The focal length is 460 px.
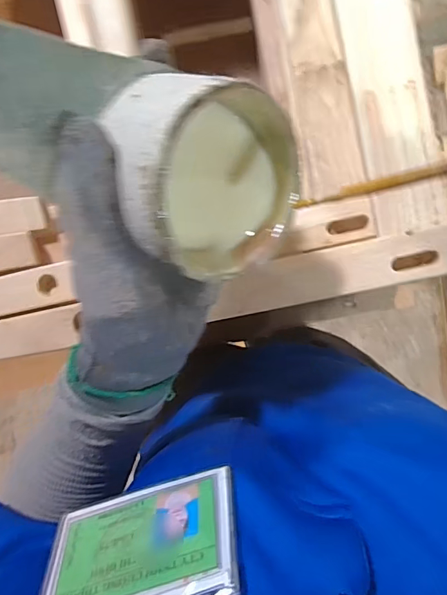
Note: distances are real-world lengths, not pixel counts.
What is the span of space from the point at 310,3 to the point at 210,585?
35.5 centimetres

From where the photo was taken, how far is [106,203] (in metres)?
0.18

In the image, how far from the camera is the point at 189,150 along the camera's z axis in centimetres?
21.1

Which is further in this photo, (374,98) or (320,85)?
(320,85)

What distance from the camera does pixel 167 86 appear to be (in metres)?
0.19

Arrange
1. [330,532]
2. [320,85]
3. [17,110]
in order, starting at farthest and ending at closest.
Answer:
1. [320,85]
2. [330,532]
3. [17,110]

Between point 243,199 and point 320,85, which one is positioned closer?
point 243,199

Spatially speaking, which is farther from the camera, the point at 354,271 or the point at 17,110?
the point at 354,271

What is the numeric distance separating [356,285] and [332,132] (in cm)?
11.1

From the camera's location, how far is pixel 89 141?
173 mm

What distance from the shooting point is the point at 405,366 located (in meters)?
1.33

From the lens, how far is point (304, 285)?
0.29 m

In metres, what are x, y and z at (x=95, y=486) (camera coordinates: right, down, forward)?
(-0.083, 0.125, 0.302)

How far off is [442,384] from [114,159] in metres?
1.38

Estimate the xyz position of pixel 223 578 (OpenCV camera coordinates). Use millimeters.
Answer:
(0, 123, 195)

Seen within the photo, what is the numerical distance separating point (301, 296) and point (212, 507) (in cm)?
14.0

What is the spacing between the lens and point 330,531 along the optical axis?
21.7 cm

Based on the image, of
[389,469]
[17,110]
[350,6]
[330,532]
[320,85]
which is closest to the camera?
[17,110]

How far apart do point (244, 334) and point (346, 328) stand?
2.514 feet

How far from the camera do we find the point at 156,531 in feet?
0.75

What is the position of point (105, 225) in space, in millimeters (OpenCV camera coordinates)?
(-46, -28, 188)

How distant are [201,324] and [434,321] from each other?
1229 millimetres

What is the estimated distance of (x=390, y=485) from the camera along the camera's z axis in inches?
9.11
